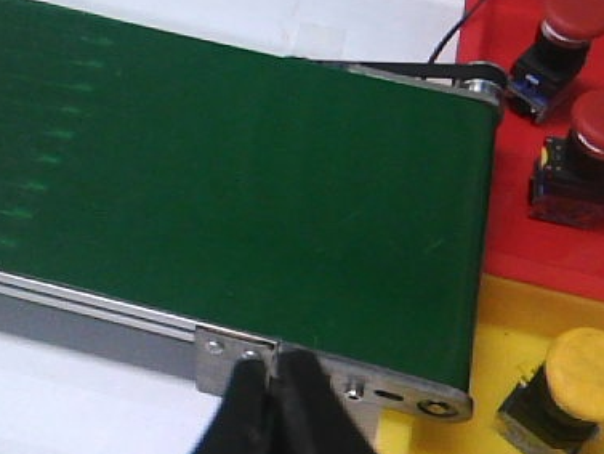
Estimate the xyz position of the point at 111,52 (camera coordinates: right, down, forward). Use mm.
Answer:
(-93, -85, 380)

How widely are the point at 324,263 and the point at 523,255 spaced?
0.140 m

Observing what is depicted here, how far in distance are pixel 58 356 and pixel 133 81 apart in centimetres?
13.6

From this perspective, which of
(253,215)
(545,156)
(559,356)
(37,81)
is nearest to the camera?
(559,356)

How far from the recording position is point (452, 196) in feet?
1.170

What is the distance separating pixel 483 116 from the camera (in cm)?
38.1

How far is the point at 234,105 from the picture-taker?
0.371 m

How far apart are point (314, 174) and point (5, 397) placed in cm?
17.5

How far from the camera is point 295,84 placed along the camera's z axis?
15.02 inches

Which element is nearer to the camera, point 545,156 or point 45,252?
point 45,252

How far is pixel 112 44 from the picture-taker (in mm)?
383

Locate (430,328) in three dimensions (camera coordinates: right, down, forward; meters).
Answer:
(0.052, 0.041, 0.323)

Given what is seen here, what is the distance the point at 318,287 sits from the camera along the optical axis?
32.7cm

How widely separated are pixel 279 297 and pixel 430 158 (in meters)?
0.101

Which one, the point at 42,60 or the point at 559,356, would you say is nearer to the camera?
the point at 559,356

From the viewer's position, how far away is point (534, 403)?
34.4 centimetres

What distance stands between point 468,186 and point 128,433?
0.625 ft

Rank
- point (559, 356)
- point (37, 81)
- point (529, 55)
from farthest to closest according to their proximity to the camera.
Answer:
point (529, 55) > point (37, 81) > point (559, 356)

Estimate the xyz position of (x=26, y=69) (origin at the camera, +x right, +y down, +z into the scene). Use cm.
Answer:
(-13.1, -7.5, 37.0)

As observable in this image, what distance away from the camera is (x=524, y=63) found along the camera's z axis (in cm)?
44.4

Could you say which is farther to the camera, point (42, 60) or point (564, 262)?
point (564, 262)

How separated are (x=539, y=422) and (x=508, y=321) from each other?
6.5 centimetres

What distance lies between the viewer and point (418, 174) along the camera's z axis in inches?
14.21
